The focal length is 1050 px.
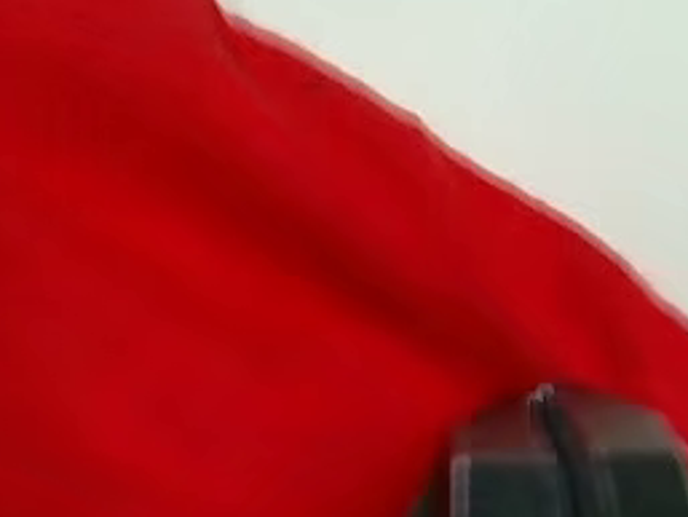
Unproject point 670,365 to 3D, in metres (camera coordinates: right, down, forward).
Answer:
(0.032, 0.010, 0.101)

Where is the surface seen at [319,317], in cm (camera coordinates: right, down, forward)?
(-0.2, 0.6, 9.8)

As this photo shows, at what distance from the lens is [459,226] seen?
10.3cm

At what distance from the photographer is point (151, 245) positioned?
0.337 feet

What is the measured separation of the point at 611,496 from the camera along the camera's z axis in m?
0.064

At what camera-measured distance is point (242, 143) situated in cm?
10.4

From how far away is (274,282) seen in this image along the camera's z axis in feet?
0.329

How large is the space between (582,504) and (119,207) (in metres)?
0.058

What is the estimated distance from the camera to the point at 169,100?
0.108 meters

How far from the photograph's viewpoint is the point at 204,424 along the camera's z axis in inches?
3.63

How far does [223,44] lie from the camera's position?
0.386 feet

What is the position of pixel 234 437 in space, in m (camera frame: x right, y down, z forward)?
(-0.009, 0.016, 0.092)

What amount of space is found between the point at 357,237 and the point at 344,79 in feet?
0.087

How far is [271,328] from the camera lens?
3.86 inches
